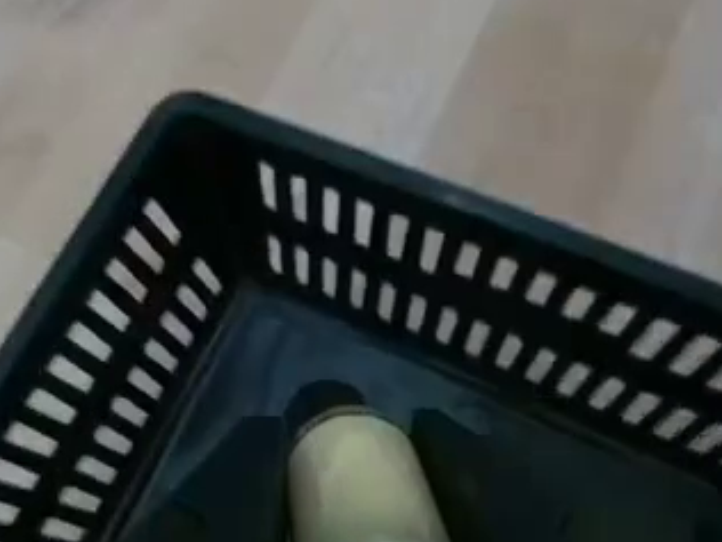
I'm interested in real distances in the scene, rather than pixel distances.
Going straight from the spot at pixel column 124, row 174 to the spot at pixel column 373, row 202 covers 44 millimetres.
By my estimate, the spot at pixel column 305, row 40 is 207 millimetres from the camera.
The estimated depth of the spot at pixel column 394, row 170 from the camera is 127 millimetres.
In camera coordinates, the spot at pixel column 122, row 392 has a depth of 145 millimetres.
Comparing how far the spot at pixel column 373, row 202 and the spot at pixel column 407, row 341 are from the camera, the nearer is the spot at pixel column 373, row 202.
